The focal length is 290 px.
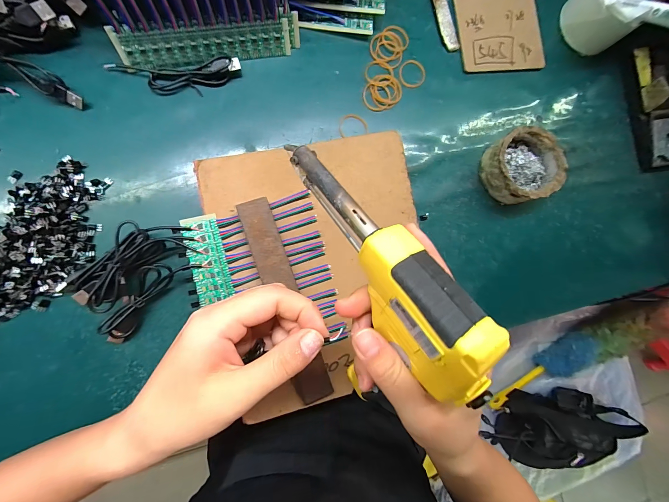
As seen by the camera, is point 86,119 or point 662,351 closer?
point 86,119

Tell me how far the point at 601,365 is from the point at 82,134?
46.10 inches

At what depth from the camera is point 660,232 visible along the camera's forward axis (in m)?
0.409

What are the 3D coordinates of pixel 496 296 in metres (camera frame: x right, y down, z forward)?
(0.192, 0.054, 0.339)

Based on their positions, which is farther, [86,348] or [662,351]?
[662,351]

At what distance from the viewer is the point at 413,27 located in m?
0.342

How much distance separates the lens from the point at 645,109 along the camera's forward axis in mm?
391

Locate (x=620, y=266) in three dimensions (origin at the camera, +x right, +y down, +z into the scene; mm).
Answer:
(373, 21, 372)

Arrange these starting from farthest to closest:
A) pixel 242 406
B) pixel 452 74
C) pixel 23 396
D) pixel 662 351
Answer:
pixel 662 351, pixel 452 74, pixel 23 396, pixel 242 406

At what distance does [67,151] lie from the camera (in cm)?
27.9

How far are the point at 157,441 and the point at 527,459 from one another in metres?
0.858

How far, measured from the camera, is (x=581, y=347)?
749 mm

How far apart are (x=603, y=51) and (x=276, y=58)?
17.06 inches

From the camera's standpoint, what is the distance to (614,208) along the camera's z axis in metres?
0.402

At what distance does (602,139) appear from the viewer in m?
0.393

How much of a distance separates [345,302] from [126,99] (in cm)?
30.9

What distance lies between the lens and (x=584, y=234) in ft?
1.264

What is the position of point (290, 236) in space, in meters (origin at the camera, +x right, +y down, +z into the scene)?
(-0.044, -0.014, 0.287)

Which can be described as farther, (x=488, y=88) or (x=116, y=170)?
(x=488, y=88)

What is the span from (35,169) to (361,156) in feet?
1.042

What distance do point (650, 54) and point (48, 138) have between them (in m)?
0.753

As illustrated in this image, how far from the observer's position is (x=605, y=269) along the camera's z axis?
14.64 inches

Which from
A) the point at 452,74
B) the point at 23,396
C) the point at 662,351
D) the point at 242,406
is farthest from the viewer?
the point at 662,351
